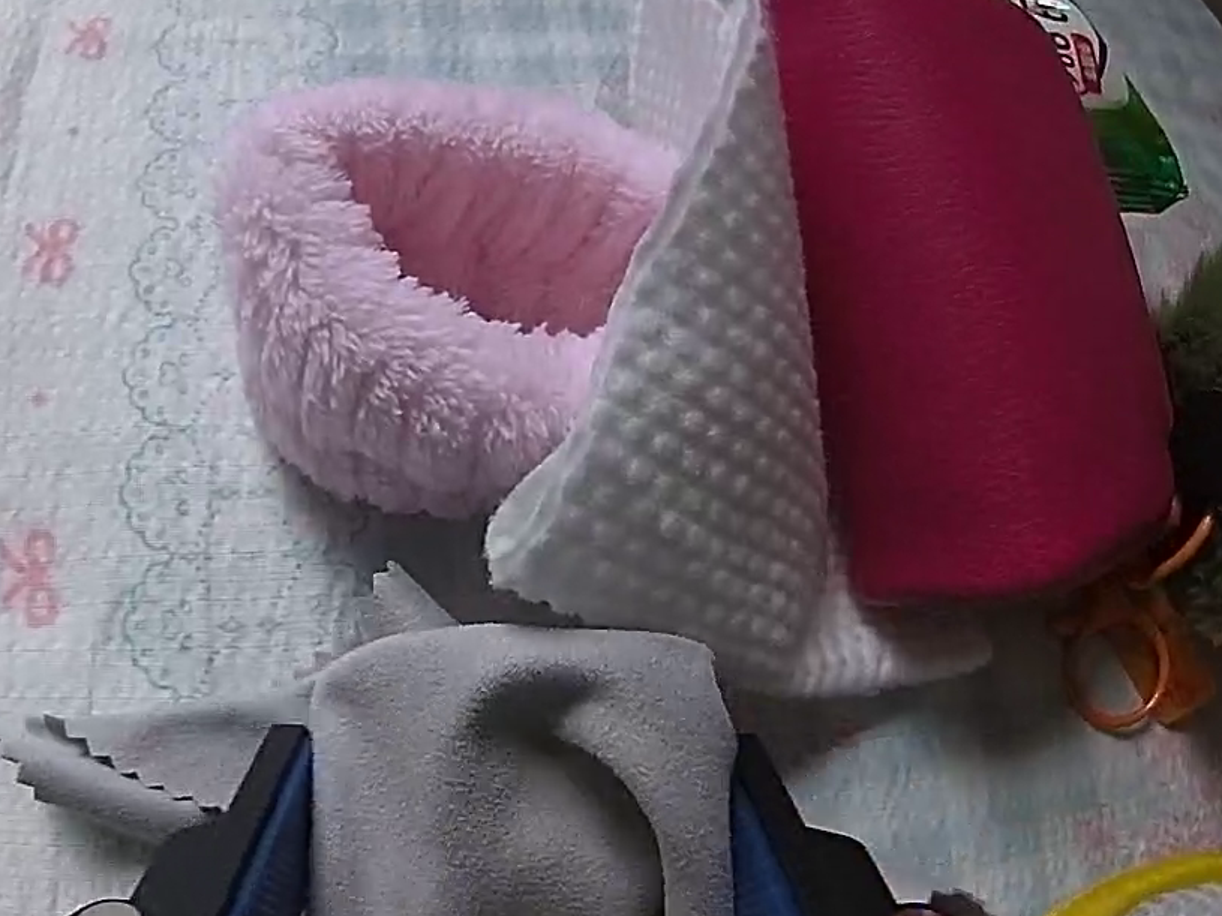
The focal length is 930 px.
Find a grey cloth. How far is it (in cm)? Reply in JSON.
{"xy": [521, 795], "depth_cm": 10.4}
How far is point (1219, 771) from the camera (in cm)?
13.8
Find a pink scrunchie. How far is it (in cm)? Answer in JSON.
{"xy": [429, 248], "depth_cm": 11.4}
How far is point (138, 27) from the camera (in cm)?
17.1
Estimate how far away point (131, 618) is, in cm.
12.7
